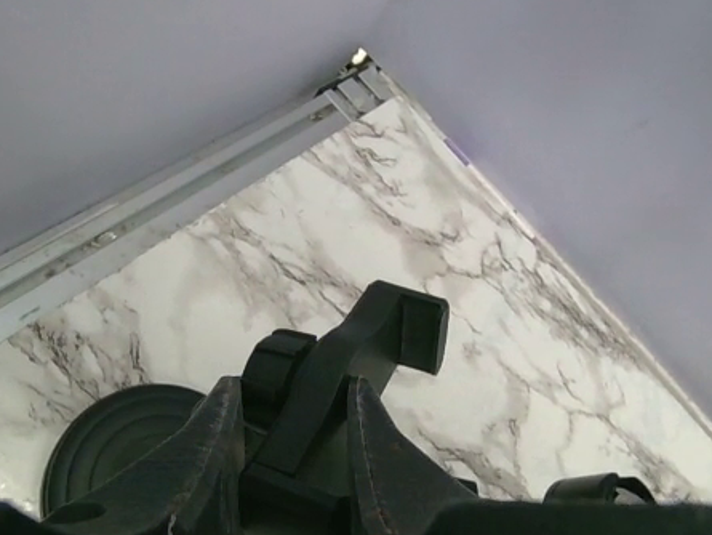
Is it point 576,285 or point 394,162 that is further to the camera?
point 576,285

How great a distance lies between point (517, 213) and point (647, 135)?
12.2cm

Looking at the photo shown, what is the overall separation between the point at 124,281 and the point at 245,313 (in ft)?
0.246

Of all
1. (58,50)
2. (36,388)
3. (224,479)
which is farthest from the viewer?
(36,388)

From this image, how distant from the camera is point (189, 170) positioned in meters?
0.441

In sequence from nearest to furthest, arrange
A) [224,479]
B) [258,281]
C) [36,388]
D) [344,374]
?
[224,479] → [344,374] → [36,388] → [258,281]

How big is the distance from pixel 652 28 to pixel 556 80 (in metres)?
0.075

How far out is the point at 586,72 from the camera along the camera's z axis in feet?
1.562

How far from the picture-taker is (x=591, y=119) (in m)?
0.491

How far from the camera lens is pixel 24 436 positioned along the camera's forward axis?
11.84 inches

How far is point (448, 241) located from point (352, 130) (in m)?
0.116

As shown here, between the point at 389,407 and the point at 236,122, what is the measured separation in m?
0.245

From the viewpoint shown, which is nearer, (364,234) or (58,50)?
(58,50)

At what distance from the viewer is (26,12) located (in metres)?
0.243

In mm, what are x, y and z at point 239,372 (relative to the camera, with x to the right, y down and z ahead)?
(-70, 63, 369)

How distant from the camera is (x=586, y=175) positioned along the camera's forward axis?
20.32 inches

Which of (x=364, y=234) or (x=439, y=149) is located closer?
(x=364, y=234)

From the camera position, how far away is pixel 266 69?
457 mm

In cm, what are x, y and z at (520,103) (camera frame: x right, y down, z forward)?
(13.2, -13.1, 51.9)

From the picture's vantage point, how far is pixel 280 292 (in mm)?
408

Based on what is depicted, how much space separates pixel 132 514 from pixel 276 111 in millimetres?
475

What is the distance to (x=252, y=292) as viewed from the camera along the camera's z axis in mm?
398

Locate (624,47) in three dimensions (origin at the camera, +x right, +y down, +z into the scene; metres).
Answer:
(0.186, -0.151, 0.451)
